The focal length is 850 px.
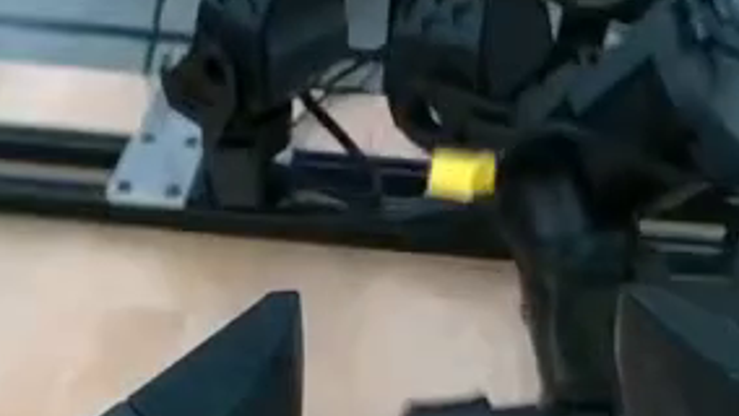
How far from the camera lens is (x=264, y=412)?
8.4cm

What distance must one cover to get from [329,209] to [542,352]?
0.224 metres

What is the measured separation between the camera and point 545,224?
0.344 meters

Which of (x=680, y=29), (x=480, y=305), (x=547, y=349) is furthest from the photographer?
(x=480, y=305)

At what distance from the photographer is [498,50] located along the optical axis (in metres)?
0.359

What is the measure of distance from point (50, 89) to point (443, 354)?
37.1 centimetres

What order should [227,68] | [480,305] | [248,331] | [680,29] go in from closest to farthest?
[248,331]
[680,29]
[227,68]
[480,305]

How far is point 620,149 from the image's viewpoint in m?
0.322

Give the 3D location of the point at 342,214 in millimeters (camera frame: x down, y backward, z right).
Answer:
(4, -532, -17)

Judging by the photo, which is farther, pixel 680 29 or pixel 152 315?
pixel 152 315

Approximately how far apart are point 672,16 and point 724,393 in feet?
0.884

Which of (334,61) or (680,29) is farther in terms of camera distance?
(334,61)

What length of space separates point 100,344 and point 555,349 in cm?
25.6

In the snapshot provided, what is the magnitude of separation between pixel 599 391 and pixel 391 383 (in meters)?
0.153

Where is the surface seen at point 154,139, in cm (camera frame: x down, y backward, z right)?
(-4.7, -56.7, -14.4)

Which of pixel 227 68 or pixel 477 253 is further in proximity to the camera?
pixel 477 253

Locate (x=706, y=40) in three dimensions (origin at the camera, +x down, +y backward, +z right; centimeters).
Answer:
(-6.3, -31.3, 12.7)

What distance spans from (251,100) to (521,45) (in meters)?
0.169

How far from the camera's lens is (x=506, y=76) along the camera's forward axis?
1.200ft

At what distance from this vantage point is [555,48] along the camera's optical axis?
15.28 inches

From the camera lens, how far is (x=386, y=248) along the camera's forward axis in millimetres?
536

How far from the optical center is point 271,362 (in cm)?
8.6

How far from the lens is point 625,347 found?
0.339ft
